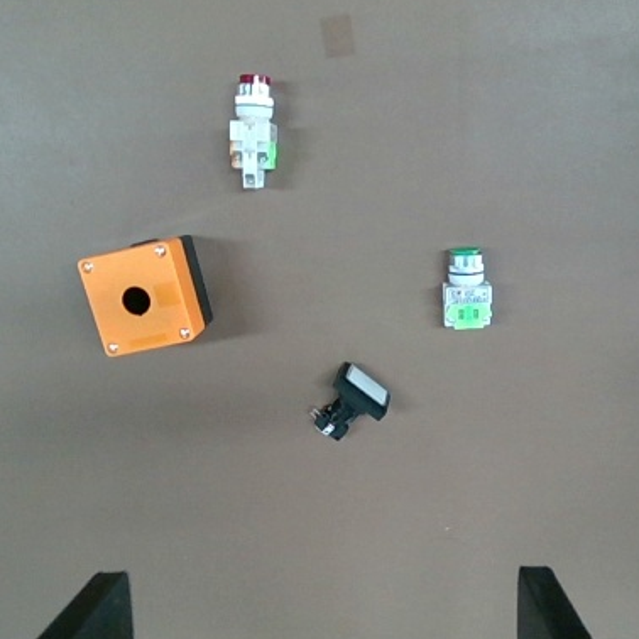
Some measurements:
Input: Say how the jaws should travel, in their own frame, to arrive at the green-capped switch at (469, 294). Answer in a sentence.
Output: The three-part move needed to put the fingertips on the green-capped switch at (469, 294) is 8.9cm right, 6.4cm up and 36.9cm forward.
